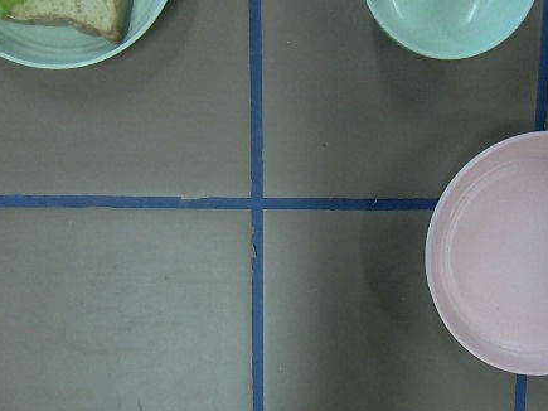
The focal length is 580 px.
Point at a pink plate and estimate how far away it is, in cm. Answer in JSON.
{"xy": [542, 238], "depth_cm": 51.0}
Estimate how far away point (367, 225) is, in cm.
50.7
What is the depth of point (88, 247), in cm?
50.0
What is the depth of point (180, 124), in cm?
48.7
